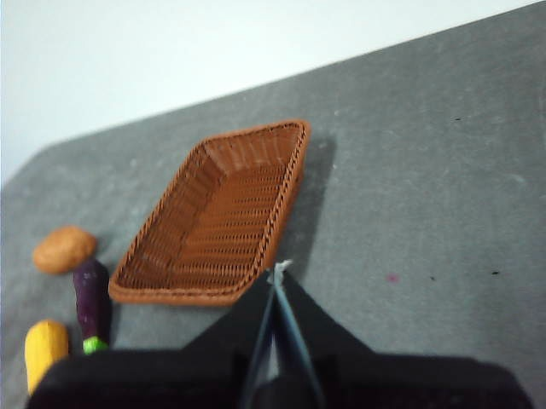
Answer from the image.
Say the move that gets the fingers lined up with the purple eggplant. Use centimetres. 22.9 centimeters to the left, then 21.0 centimeters down
Estimate the distance between the fingertips and the yellow corn cob. Use centimetres. ~42.9 centimeters
Is the purple eggplant beyond where the jaws end up after a 66 centimeters advance along their pointing direction? Return a boolean. False
find the forward offset of the brown wicker basket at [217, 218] from the fingertips along the tool axis
Use centimetres. ~37.6 centimeters
Gripper needs to go left or right to reach the brown wicker basket? Left
